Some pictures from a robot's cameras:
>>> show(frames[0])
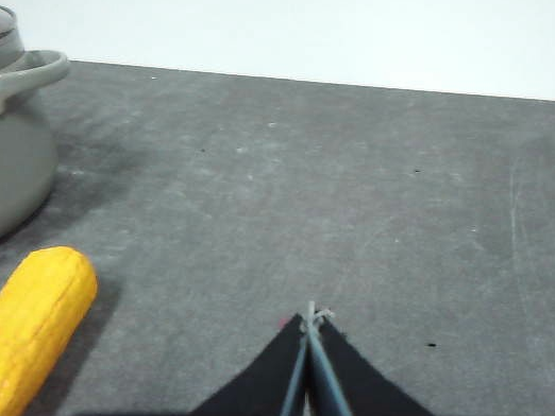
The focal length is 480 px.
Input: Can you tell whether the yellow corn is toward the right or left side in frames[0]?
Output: Left.
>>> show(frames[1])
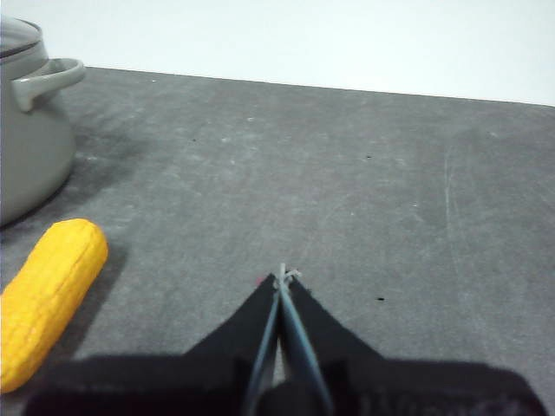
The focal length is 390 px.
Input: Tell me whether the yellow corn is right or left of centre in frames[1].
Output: Left.
